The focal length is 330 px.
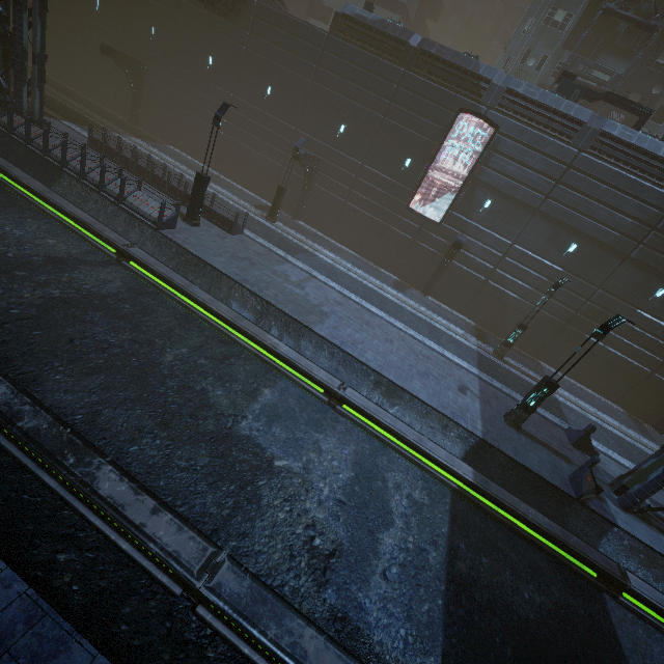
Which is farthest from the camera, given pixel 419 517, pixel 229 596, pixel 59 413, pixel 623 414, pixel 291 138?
pixel 291 138

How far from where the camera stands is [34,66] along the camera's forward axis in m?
16.6

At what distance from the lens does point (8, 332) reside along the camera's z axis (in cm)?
846

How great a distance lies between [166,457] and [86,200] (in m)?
13.6

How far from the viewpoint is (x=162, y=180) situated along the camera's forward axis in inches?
723

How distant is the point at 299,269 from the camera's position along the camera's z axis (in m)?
18.1

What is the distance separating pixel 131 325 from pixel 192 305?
239 cm

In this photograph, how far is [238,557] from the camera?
6.57 meters

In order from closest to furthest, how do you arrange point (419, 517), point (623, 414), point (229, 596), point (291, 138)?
1. point (229, 596)
2. point (419, 517)
3. point (623, 414)
4. point (291, 138)

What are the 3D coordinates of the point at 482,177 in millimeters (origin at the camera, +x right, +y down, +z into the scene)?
(9932, -10137, 21844)

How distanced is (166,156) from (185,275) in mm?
17765

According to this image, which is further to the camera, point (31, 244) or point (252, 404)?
point (31, 244)

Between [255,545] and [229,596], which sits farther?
[255,545]

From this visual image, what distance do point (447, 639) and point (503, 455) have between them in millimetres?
6478

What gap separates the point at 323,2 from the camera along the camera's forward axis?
34281 mm

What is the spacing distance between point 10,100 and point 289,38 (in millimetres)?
17343

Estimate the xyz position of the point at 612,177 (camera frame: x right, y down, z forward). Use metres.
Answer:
(16.50, -9.06, 19.52)

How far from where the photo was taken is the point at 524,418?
44.0ft

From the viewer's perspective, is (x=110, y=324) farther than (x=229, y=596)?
Yes

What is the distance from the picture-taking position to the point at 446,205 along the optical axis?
925 inches

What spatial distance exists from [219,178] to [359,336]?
2082cm

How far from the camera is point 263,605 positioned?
5492 mm

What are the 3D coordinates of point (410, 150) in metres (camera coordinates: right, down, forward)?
(5.44, -12.58, 23.06)
